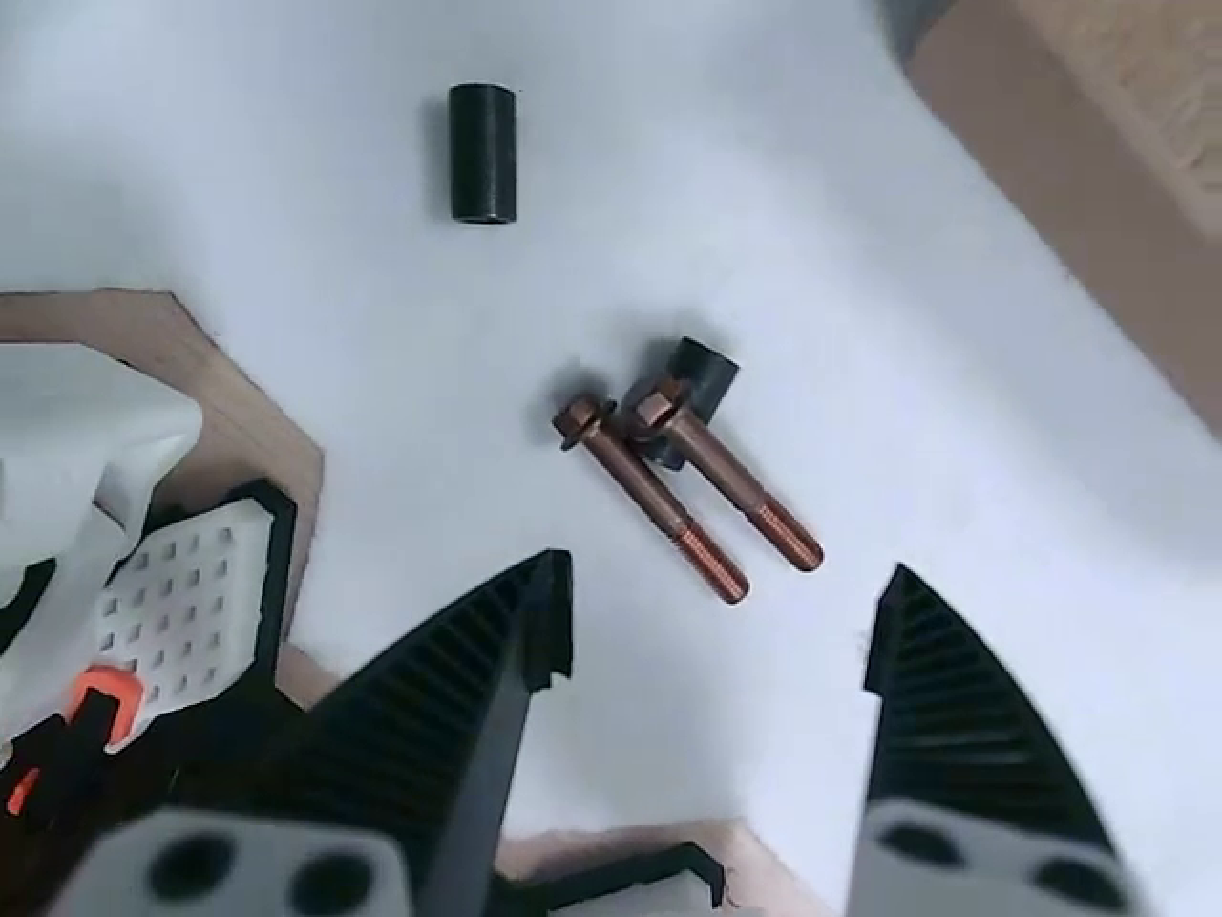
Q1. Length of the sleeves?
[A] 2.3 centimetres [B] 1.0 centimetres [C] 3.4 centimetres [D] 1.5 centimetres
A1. [C]

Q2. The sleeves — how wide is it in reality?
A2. 1.7 centimetres

